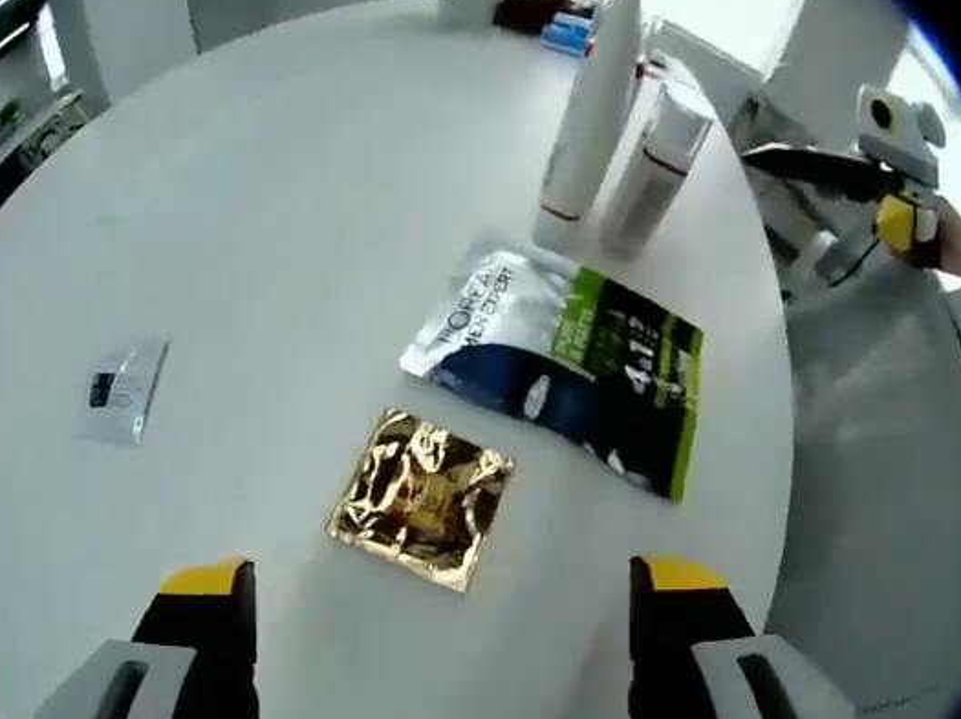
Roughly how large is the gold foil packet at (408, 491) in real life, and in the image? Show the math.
Real size ≈ 6.2 cm
Edge pixels: (356, 468), (488, 527)
Size in pixels = √((488 - 356)² + (527 - 468)²) = 145 px
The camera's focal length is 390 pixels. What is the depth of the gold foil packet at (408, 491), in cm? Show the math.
Distance = focal length · real size / size in pixels = 390 · 6.2 / 145 = 16.7 cm
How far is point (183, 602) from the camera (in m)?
0.073
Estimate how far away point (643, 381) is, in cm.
18.6
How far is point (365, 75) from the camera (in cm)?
35.6
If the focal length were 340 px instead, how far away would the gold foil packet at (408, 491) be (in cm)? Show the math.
Distance = focal length · real size / size in pixels = 340 · 6.2 / 145 = 14.5 cm
